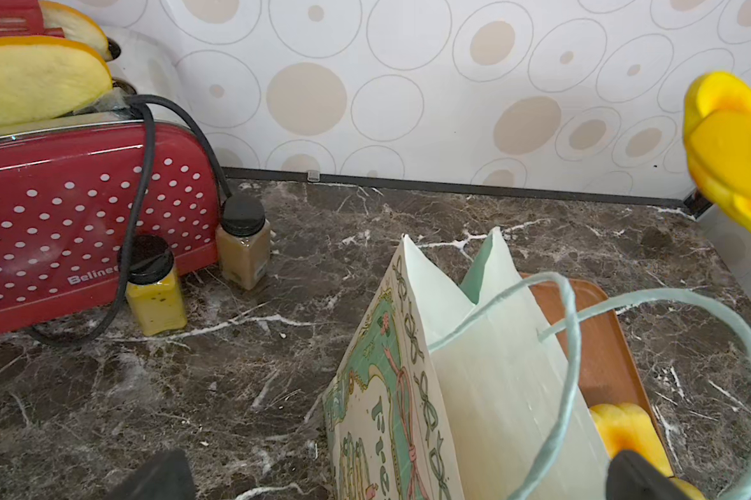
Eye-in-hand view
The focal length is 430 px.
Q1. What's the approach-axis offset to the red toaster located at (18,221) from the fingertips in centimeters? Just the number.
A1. 23.6

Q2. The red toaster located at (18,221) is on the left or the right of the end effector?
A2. left

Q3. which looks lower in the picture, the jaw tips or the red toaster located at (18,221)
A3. the jaw tips

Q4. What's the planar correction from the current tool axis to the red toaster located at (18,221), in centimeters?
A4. left by 29.1, then down by 5.4

